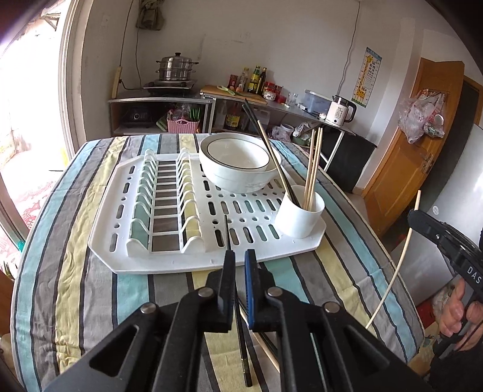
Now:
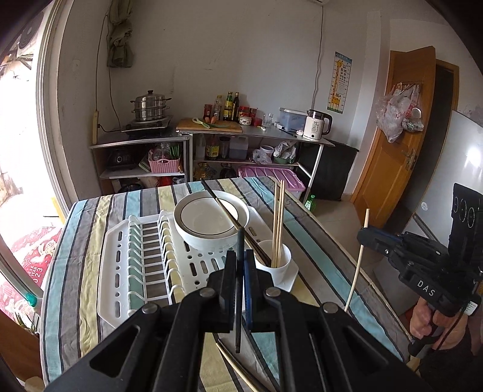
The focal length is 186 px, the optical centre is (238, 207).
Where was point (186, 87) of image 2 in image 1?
[213, 56]
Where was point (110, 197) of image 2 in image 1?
[126, 137]
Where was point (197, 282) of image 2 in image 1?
[215, 222]
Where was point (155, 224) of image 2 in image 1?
[174, 162]
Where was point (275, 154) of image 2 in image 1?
[295, 134]
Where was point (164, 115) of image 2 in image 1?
[188, 78]
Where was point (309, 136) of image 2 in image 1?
[332, 120]
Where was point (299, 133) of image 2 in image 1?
[322, 116]
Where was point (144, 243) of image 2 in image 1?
[158, 178]
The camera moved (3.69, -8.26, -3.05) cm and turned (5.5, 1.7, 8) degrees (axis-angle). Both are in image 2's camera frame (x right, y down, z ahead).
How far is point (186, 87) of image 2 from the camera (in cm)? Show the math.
Match in image 1: (213, 56)
Lens distortion: too large to triangulate
Depth ≈ 126.3 cm
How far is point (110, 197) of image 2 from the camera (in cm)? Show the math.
Match in image 1: (126, 137)
Lens distortion: too large to triangulate
Depth ≈ 49.1 cm
